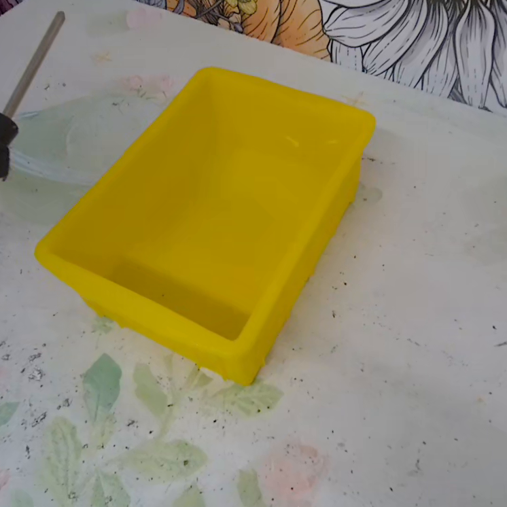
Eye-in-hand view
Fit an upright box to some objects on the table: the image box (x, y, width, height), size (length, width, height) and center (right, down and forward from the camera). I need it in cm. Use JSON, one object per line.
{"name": "yellow plastic bin", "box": [35, 68, 340, 317], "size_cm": [24.8, 18.6, 7.6], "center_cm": [-2.2, -2.3, 39.5]}

